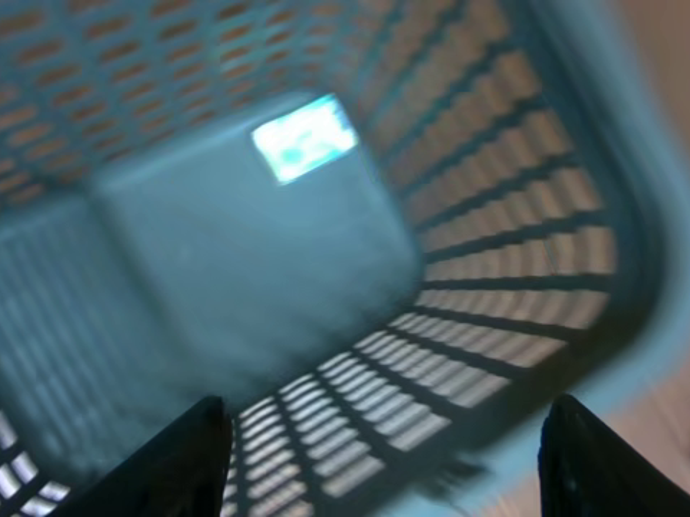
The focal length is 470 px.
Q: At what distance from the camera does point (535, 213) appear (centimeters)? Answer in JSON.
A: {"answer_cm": 28.4}
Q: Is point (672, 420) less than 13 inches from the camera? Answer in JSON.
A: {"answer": false}
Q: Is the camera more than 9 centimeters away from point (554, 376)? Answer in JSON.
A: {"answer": true}
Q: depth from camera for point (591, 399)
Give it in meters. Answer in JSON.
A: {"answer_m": 0.182}
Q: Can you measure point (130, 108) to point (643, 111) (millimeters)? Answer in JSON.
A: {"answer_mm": 314}
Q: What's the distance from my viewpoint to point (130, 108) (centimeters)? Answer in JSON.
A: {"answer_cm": 33.1}
